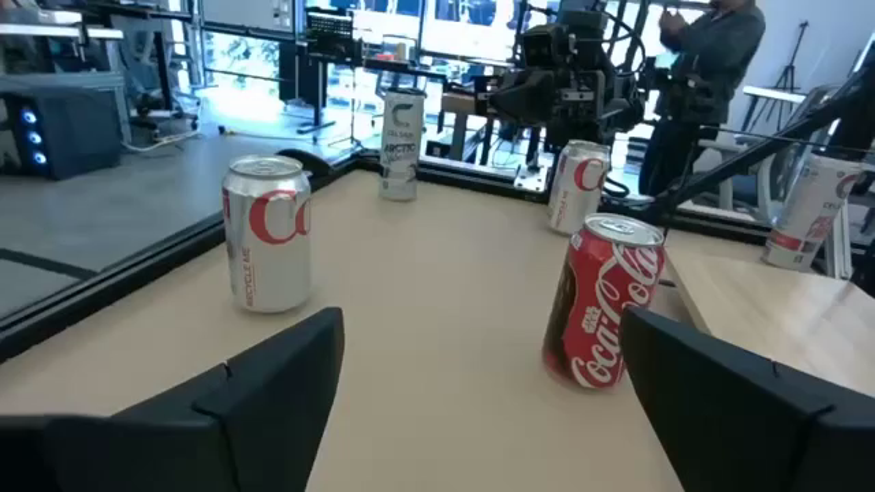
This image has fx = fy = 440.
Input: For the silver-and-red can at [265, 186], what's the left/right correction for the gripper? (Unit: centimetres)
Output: 14.3 cm to the left
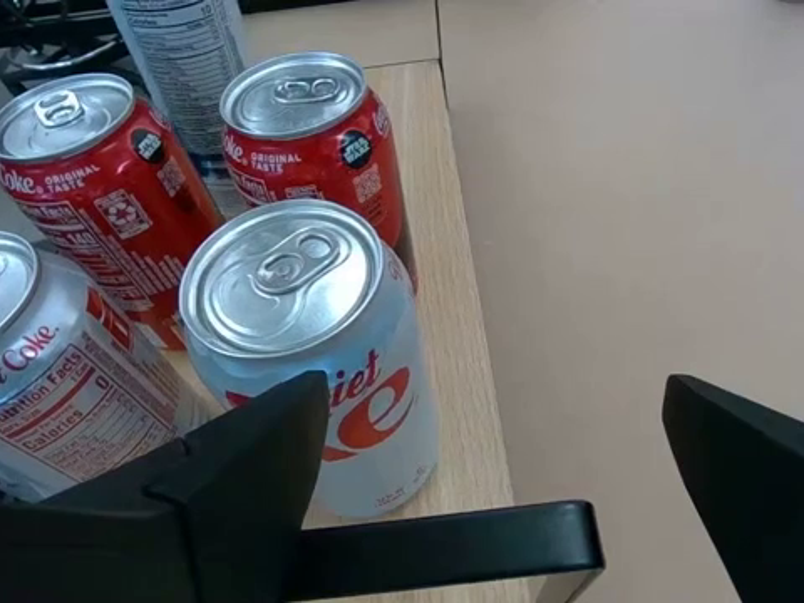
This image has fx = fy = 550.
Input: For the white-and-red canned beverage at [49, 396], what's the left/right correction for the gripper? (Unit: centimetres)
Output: 13.0 cm to the left
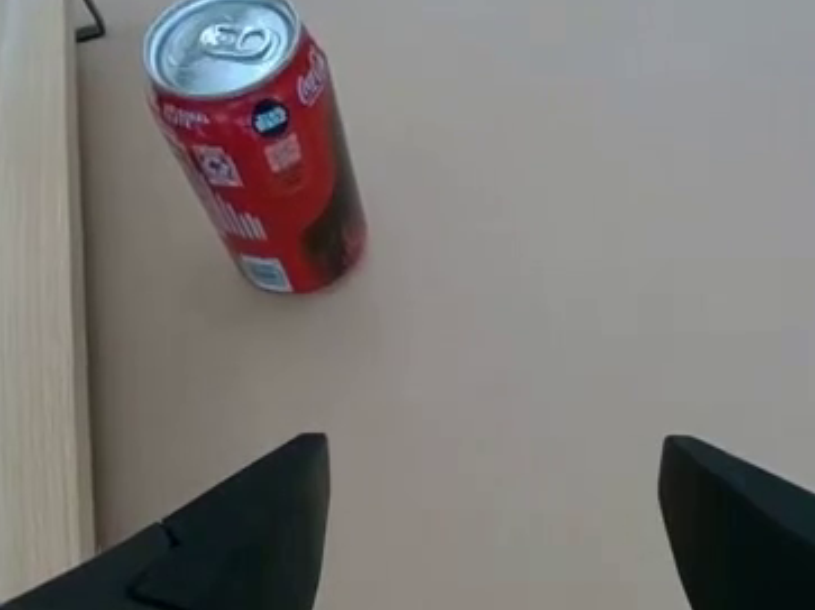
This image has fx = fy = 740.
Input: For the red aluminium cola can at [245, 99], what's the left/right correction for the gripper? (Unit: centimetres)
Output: 6.9 cm to the left
